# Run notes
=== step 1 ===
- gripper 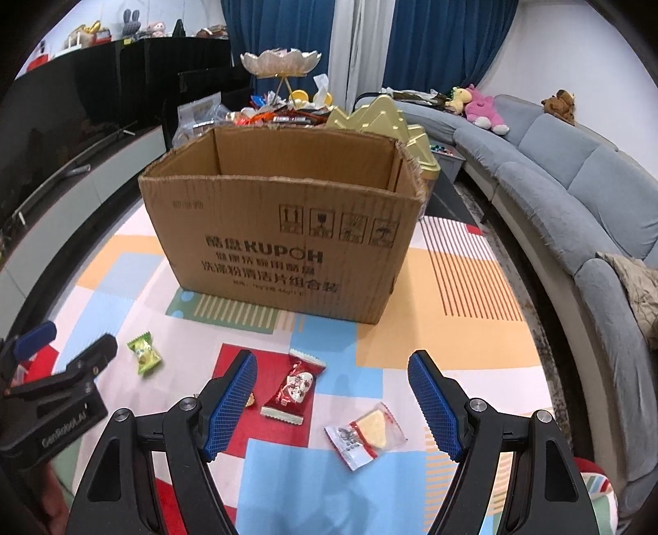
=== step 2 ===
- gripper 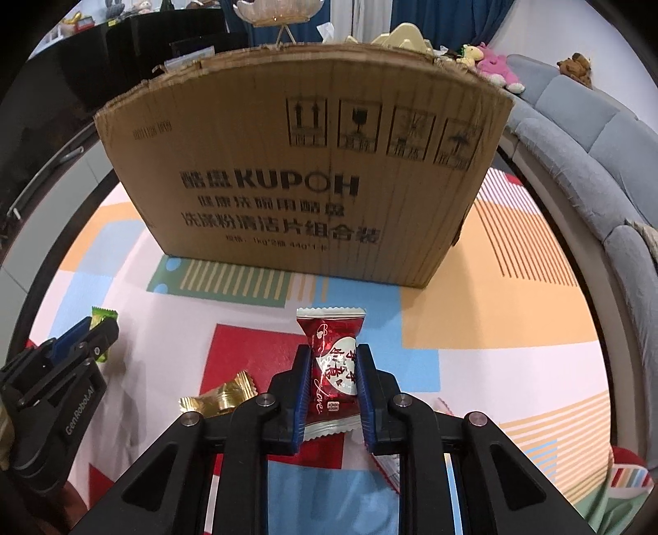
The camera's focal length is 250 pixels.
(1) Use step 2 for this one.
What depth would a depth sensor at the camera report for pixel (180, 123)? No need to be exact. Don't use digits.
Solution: Nine centimetres
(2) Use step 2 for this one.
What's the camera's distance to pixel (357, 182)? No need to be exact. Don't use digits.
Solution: Eleven centimetres
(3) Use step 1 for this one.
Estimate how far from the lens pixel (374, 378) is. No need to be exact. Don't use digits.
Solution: Twenty-two centimetres
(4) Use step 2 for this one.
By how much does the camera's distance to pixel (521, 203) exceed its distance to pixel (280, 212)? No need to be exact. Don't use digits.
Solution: Thirteen centimetres
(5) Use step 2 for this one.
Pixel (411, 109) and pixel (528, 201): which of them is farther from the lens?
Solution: Pixel (528, 201)
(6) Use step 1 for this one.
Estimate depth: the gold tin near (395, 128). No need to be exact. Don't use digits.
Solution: Thirty-two centimetres
